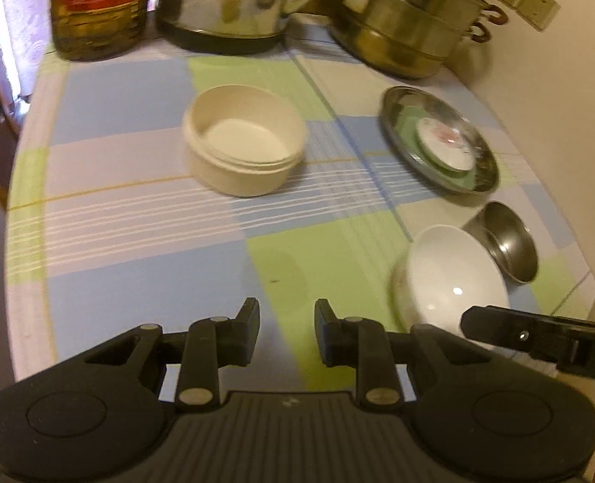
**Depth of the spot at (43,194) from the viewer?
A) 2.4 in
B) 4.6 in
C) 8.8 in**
C

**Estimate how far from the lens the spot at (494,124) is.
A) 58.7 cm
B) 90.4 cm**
A

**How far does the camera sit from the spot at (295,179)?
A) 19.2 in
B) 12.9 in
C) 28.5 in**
B

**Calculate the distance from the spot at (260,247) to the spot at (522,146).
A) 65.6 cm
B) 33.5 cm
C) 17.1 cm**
A

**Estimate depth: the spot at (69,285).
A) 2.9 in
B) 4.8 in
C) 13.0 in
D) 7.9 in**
D

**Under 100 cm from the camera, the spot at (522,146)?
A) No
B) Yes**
B

